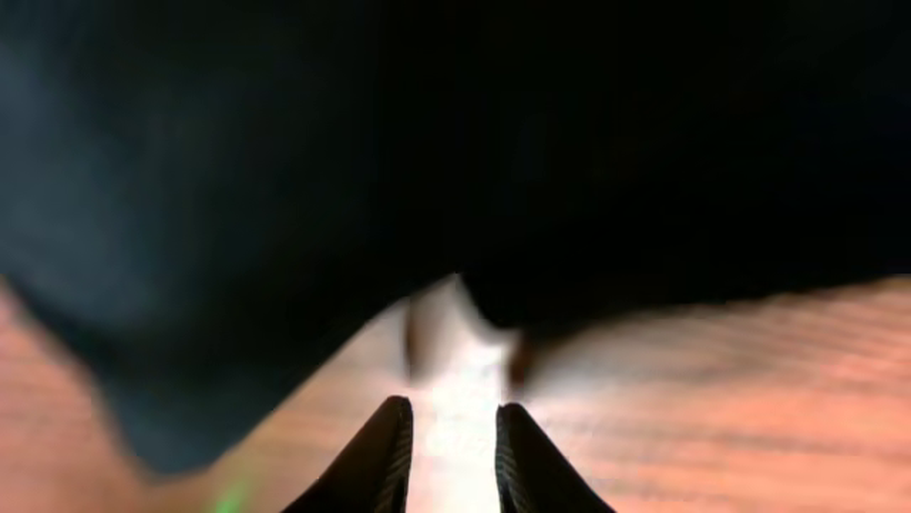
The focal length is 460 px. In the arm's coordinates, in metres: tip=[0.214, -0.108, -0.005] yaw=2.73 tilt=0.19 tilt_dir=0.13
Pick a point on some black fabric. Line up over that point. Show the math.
Black fabric: pixel (279, 157)
Spot straight below the gripper: (459, 396)
Offset right in the picture ≈ -0.034 m
Offset up in the picture ≈ 0.050 m
Picture right, in the arm's axes = (cos(yaw), sin(yaw)) = (cos(2.73), sin(2.73)) = (-0.916, 0.400)
Picture up, in the arm's axes = (-sin(yaw), cos(yaw)) = (-0.400, -0.916)
Move = offset right · picture right + offset up · picture up = -0.034 · (-0.916, 0.400) + 0.050 · (-0.400, -0.916) = (0.011, -0.059) m
Target = tip + move = (0.214, -0.108) + (0.011, -0.059) = (0.225, -0.167) m
Length of the move = √(0.011² + (-0.059)²) = 0.060 m
Lined up already (within 0.02 m)? 0.060 ≥ 0.02, so no
